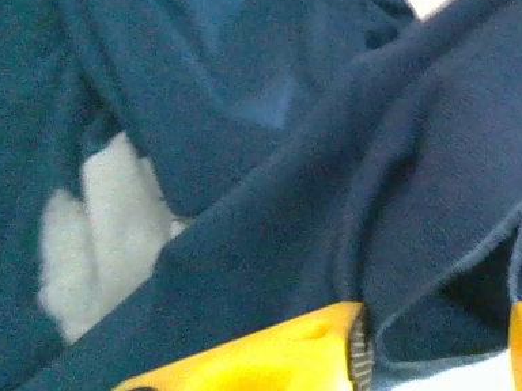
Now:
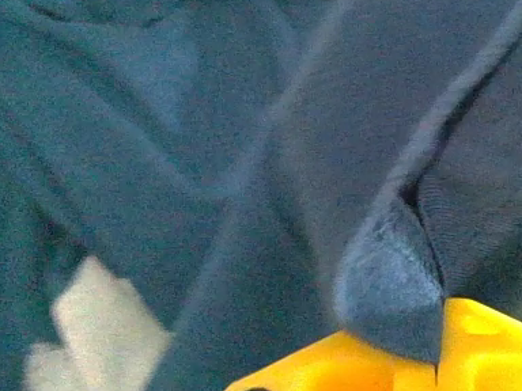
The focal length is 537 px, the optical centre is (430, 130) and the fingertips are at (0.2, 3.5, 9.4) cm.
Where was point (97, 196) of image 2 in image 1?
[142, 85]
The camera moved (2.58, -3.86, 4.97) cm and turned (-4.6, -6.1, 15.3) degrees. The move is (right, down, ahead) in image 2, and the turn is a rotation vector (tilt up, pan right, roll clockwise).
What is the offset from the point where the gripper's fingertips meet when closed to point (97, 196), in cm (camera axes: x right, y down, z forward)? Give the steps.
Match in image 1: (142, 85)
Lens distortion: small
With the camera's turn undone = (142, 85) rotated by (4.6, 6.1, -15.3) degrees = (203, 112)
Shift in x = 203 - 97 = 106 px
Pixels from centre = 203 - 430 = -227 px
Depth = (focal length * move right - pixels from centre * move ahead) / shift = (537 * 2.58 - (-227) * 4.97) / 106 = (1385.46 - (-1128.19)) / 106 = 2513.65 / 106 = 23.7 cm
Right of the camera ≈ -14.9 cm
Down from the camera ≈ 2.9 cm
Offset = (right, down, depth) - fingertips = (-14.9, 2.9, 23.7) - (0.2, 3.5, 9.4) = (-15.1, -0.6, 14.3) cm
Would closing now pinch that exact spot? no
